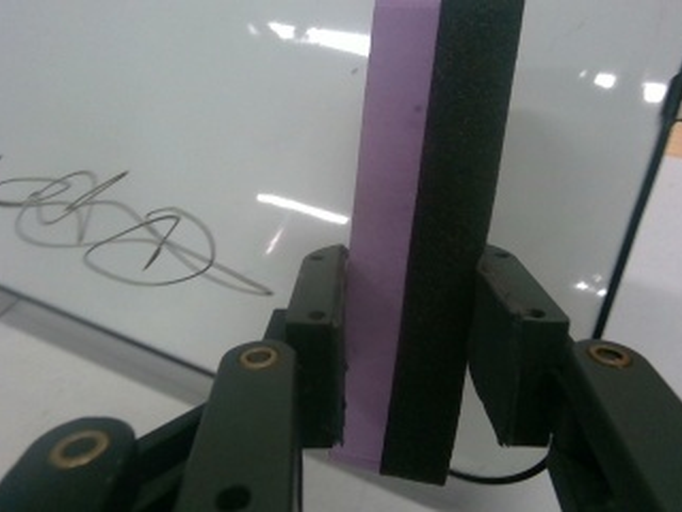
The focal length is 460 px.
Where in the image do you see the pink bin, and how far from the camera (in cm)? There isn't a pink bin in this view.
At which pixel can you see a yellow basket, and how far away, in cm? There isn't a yellow basket in this view.
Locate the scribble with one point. (x=105, y=218)
